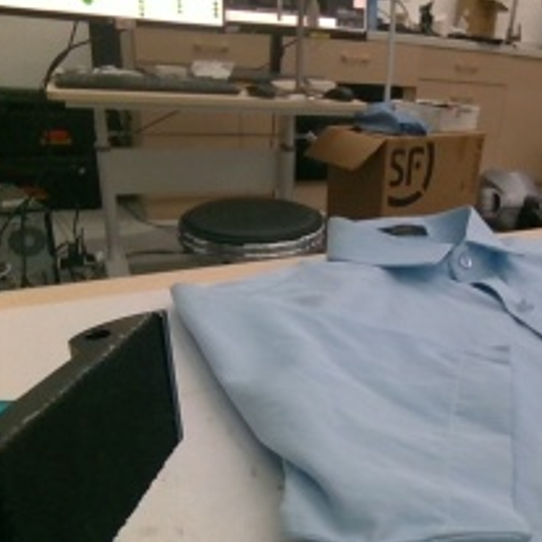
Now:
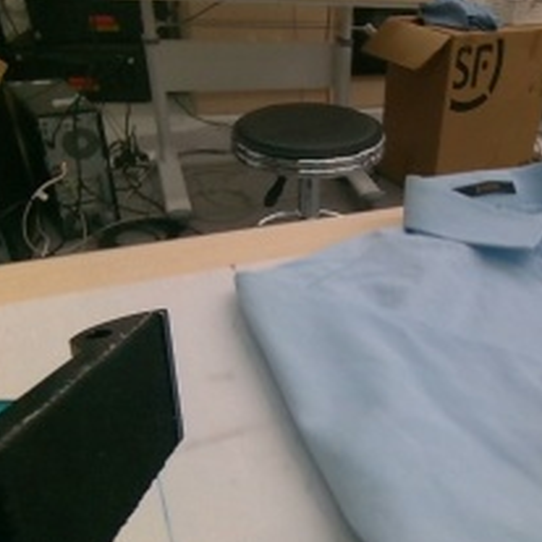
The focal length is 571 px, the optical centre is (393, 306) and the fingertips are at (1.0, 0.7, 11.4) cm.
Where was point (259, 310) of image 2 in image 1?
[192, 309]
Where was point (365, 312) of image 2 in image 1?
[287, 309]
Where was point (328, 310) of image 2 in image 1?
[255, 307]
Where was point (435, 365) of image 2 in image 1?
[346, 344]
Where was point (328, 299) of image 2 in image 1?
[255, 302]
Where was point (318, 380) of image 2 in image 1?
[241, 352]
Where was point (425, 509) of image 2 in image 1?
[327, 424]
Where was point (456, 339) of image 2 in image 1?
[366, 327]
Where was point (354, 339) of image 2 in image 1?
[276, 324]
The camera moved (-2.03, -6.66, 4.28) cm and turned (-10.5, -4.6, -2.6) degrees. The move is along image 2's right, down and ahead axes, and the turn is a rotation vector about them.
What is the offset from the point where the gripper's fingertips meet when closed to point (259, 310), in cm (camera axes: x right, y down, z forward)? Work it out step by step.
Match in image 1: (192, 309)
Lens distortion: small
Corrected for the turn = (192, 309) rotated by (10.5, 4.6, 2.6) degrees = (242, 196)
Disparity in y = 196 − 310 = -114 px
Pixels from centre = 196 − 306 = -110 px
Depth = (focal length × move down − pixels from centre × move ahead) / disparity = (571 × (-6.66) − (-110) × 4.28) / (-114) = (-3802.86 − (-470.8)) / (-114) = -3332.06 / (-114) = 29.2 cm
Right of the camera = (x − centre x) × depth / focal length = (259 − 393) × 29.2 / 571 = -6.9 cm
Down from the camera = (y − centre y) × depth / focal length = (310 − 306) × 29.2 / 571 = 0.2 cm
From the fingertips = (right, down, depth) − fingertips = (-6.9, 0.2, 29.2) − (1.0, 0.7, 11.4) = (-7.9, -0.5, 17.8) cm
Would the fingertips close on that exact spot? no
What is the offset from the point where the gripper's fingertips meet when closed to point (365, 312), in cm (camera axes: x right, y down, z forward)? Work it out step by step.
Match in image 1: (287, 309)
Lens distortion: small
Corrected for the turn = (287, 309) rotated by (10.5, 4.6, 2.6) degrees = (335, 200)
Disparity in y = 200 − 312 = -112 px
Pixels from centre = 200 − 306 = -106 px
Depth = (focal length × move down − pixels from centre × move ahead) / disparity = (571 × (-6.66) − (-106) × 4.28) / (-112) = (-3802.86 − (-453.68)) / (-112) = -3349.18 / (-112) = 29.9 cm
Right of the camera = (x − centre x) × depth / focal length = (365 − 393) × 29.9 / 571 = -1.5 cm
Down from the camera = (y − centre y) × depth / focal length = (312 − 306) × 29.9 / 571 = 0.3 cm
From the fingertips = (right, down, depth) − fingertips = (-1.5, 0.3, 29.9) − (1.0, 0.7, 11.4) = (-2.5, -0.4, 18.5) cm
Would the fingertips close on that exact spot? no
